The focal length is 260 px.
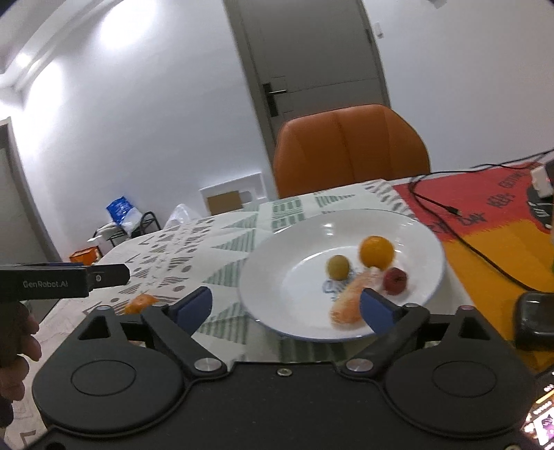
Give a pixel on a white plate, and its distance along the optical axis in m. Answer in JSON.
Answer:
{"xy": [277, 277], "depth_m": 0.290}

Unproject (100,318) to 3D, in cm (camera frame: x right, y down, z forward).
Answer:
(-6.5, 3.2, 7.0)

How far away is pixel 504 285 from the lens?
191 mm

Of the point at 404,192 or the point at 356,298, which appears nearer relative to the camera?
the point at 356,298

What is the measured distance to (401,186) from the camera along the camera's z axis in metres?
0.474

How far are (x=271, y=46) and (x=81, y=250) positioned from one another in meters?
2.593

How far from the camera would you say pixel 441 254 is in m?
0.206

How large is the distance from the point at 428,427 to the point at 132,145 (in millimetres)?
2155

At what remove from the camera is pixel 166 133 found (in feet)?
5.397

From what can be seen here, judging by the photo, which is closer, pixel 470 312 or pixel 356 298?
pixel 470 312

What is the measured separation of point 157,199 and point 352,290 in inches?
77.81

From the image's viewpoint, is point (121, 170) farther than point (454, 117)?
Yes

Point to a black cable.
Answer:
(482, 256)

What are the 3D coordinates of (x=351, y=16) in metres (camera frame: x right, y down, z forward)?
(0.441, -1.422, 1.248)

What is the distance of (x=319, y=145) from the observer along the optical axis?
2.463ft

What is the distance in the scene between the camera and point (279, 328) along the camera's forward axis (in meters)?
0.191

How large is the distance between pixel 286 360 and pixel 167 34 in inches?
80.88

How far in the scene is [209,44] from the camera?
1367mm

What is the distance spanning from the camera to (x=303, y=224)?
0.338m
